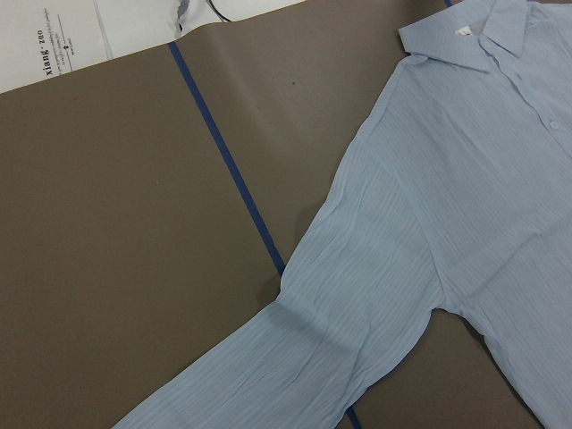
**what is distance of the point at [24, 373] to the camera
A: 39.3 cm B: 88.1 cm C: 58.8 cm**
A

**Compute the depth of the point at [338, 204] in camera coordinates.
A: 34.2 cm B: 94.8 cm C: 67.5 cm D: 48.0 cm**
D

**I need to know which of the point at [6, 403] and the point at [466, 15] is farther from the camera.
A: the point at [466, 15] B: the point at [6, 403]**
A

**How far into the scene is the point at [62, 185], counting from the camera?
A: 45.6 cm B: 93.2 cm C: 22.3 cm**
A

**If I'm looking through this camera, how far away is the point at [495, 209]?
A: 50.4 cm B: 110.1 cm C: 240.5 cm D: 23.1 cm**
A

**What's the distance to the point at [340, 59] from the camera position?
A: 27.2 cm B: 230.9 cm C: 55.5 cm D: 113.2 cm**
C

